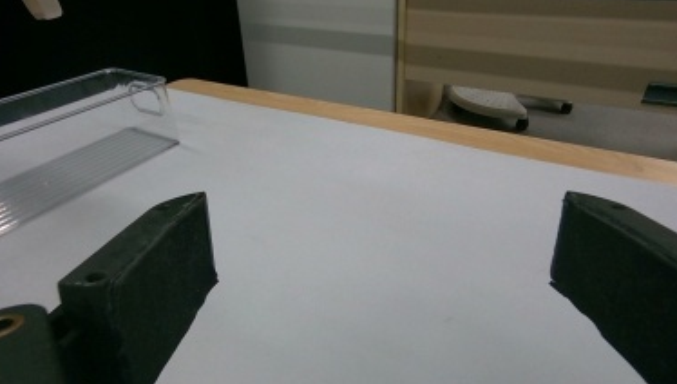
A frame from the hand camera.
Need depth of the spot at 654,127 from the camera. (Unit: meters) 1.766 m
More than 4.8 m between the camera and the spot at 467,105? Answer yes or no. No
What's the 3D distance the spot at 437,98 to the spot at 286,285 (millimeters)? 1922 mm
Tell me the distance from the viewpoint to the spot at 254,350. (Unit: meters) 0.223 m
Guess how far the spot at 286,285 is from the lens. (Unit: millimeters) 261 mm
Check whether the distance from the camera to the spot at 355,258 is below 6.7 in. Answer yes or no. No
